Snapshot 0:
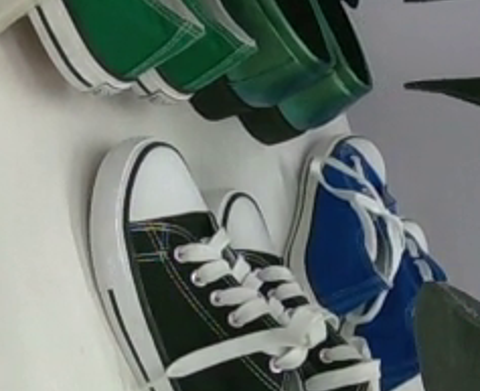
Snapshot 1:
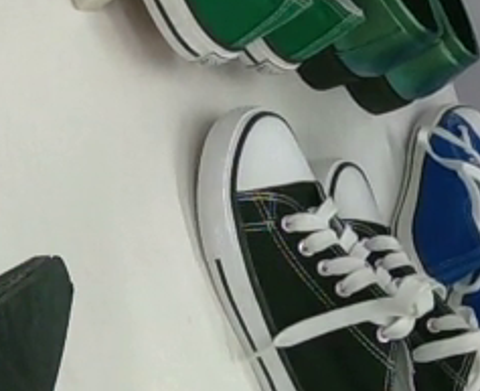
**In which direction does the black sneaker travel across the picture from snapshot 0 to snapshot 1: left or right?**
right

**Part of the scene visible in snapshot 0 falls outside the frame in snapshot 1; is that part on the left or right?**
right

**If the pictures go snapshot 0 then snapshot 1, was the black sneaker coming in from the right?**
no

